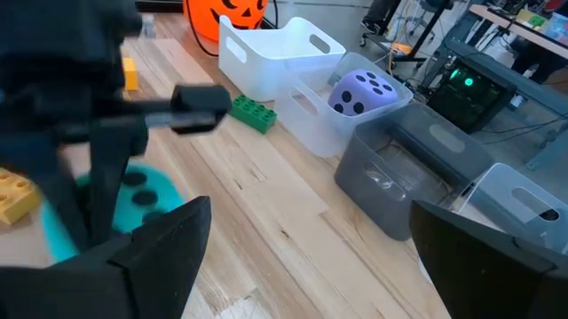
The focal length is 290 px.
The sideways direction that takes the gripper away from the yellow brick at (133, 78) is right.
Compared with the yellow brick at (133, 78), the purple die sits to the right in the photo.
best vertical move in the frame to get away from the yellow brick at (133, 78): down
